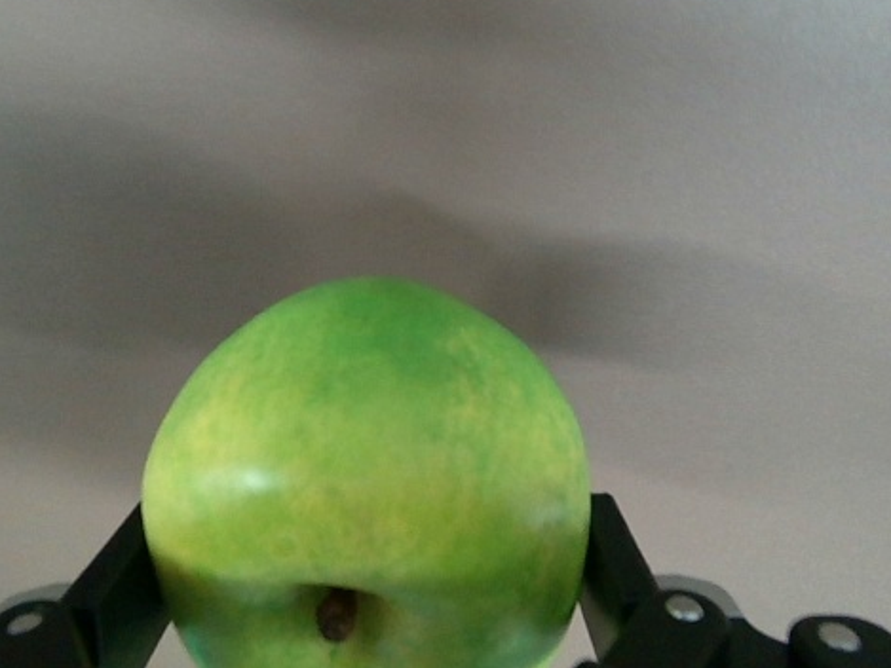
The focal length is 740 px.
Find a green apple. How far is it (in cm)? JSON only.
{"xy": [369, 481], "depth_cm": 10.9}
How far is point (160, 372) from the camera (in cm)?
25.0
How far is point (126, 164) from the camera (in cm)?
21.9
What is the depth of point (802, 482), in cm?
23.5
